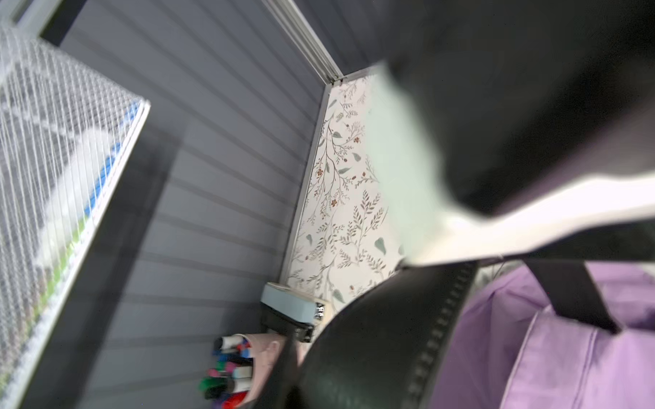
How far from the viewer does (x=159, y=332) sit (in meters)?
0.375

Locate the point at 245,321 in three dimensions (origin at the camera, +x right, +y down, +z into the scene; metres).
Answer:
(-0.168, 0.224, 0.494)

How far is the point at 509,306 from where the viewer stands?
11.22 inches

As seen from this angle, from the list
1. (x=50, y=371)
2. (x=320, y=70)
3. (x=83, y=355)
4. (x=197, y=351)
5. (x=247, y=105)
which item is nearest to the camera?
(x=50, y=371)

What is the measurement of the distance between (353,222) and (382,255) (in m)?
0.088

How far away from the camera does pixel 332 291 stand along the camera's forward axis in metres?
0.455

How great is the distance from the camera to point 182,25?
40.4 cm

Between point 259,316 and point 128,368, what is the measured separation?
0.727 ft

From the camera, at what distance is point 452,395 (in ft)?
1.001

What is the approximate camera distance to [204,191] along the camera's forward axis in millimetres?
431

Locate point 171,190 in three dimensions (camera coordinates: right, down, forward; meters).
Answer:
(-0.247, -0.021, 0.390)

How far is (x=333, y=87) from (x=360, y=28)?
0.457 ft

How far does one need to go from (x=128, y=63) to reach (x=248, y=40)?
0.235 meters

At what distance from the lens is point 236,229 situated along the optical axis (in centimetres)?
48.0

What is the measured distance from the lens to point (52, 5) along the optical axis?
28.0 centimetres

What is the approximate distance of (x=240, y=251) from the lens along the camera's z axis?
1.597 ft

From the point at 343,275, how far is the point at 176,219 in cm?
29.8

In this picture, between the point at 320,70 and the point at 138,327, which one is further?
the point at 320,70

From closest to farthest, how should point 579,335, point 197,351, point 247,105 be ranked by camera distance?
1. point 579,335
2. point 197,351
3. point 247,105

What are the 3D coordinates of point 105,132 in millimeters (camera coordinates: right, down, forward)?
(-218, -66, 243)

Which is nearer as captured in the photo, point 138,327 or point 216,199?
point 138,327

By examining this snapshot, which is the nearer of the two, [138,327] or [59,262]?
[59,262]

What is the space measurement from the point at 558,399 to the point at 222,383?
0.398 m
